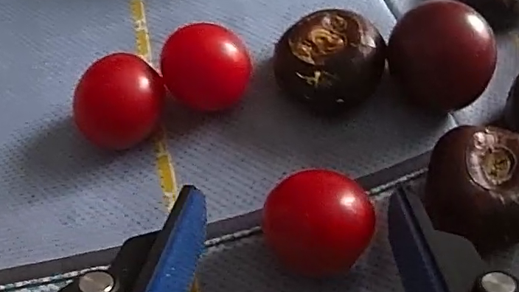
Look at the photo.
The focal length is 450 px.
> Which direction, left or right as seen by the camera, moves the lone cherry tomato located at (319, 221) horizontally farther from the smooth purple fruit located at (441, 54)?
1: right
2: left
2
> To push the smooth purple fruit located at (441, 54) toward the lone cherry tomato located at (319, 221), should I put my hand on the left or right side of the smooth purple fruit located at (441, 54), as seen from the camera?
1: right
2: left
1
